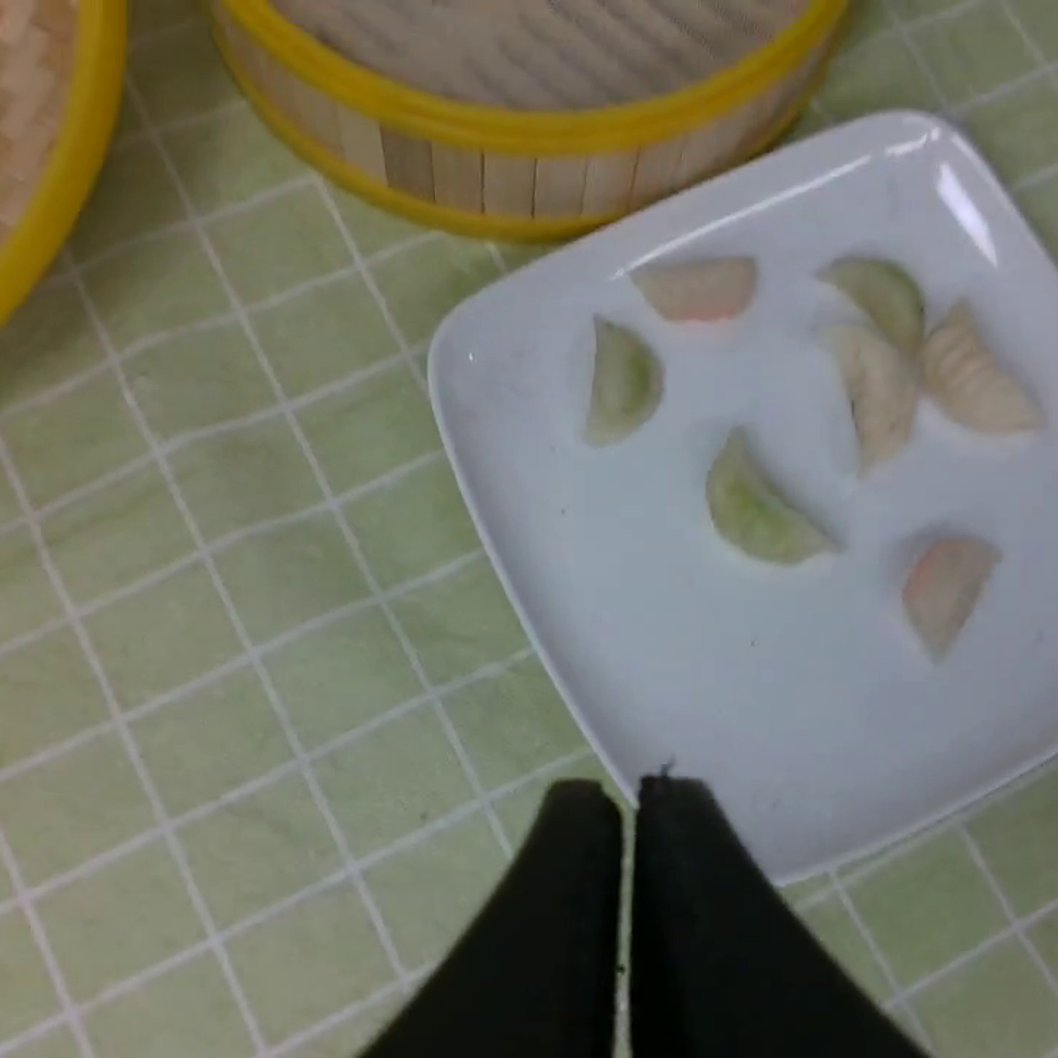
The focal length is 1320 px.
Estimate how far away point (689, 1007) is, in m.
0.081
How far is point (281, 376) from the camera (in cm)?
48.3
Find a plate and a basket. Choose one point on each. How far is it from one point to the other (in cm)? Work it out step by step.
Plate: pixel (744, 670), depth: about 46.1 cm
Basket: pixel (482, 130), depth: about 44.1 cm
Gap in the image plane: about 20.3 cm
Depth gap = 46.1 - 44.1 = 2.0 cm
Total distance = sqrt(gap in the image plane^2 + depth gap^2) = sqrt(20.3^2 + 2.0^2) = 20.4 cm
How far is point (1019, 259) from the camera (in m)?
0.502
